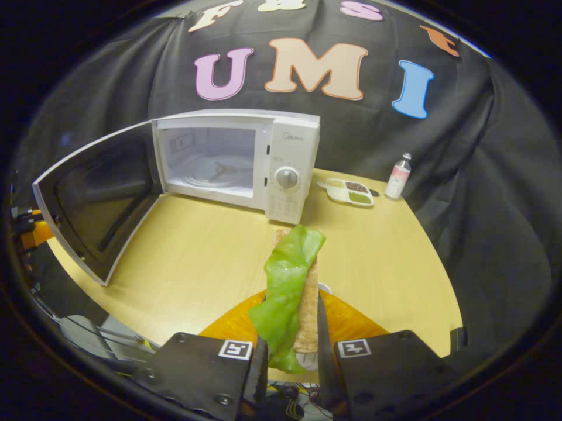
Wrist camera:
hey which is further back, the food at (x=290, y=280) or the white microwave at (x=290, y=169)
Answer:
The white microwave is more distant.
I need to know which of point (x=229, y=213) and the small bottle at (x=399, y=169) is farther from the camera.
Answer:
I think the small bottle at (x=399, y=169).
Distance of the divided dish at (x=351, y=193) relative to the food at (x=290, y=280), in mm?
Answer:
The distance is about 531 millimetres.
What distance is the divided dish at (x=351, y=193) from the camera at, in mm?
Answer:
Its depth is about 579 millimetres.
